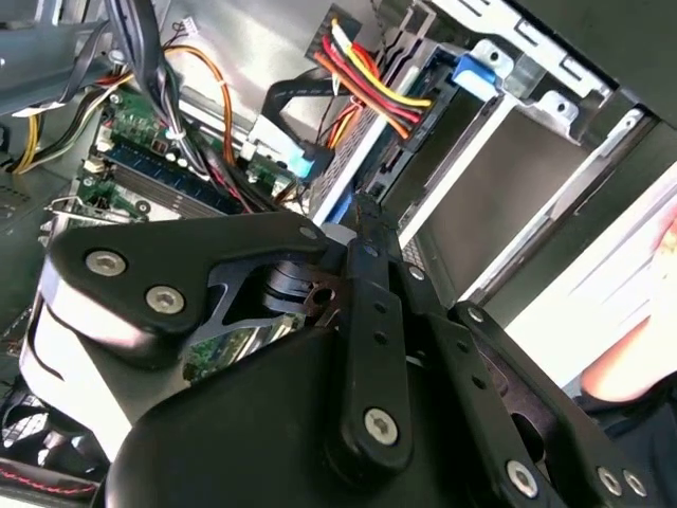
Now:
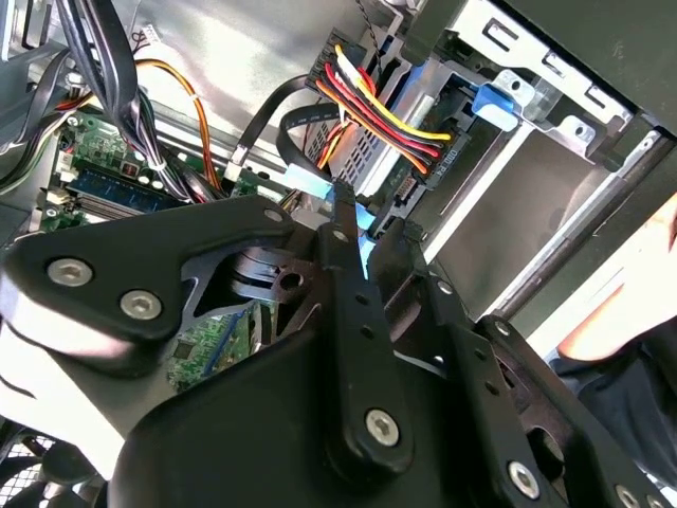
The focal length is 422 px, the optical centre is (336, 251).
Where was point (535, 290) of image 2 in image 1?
[518, 270]
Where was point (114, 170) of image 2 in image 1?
[146, 147]
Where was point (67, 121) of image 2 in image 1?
[109, 97]
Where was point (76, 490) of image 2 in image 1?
[75, 444]
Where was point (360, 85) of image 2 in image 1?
[350, 53]
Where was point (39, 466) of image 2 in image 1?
[45, 416]
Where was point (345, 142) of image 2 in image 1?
[351, 125]
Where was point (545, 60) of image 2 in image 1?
[517, 28]
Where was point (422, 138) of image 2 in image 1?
[406, 104]
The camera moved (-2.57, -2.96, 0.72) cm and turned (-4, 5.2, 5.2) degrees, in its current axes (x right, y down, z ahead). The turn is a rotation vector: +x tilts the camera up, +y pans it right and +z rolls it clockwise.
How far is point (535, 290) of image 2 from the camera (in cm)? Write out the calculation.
Same point in image 1: (518, 270)
Lens distortion: small
With the camera's turn undone = (518, 270) rotated by (4, -5.2, -5.2) degrees = (474, 226)
Parallax in y = 226 - 290 = -64 px
Pixels from centre = 226 - 251 = -25 px
Depth = (focal length · move down - pixels from centre · move ahead) / parallax = (422 · (-2.96) - (-25) · 0.72) / (-64) = (-1249.12 - (-18)) / (-64) = -1231.12 / (-64) = 19.2 cm
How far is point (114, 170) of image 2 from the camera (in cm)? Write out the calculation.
Same point in image 1: (146, 147)
Lens distortion: small
With the camera's turn undone = (146, 147) rotated by (4, -5.2, -5.2) degrees = (83, 130)
Parallax in y = 130 - 170 = -40 px
Pixels from centre = 130 - 251 = -121 px
Depth = (focal length · move down - pixels from centre · move ahead) / parallax = (422 · (-2.96) - (-121) · 0.72) / (-40) = (-1249.12 - (-87.12)) / (-40) = -1162 / (-40) = 29.1 cm
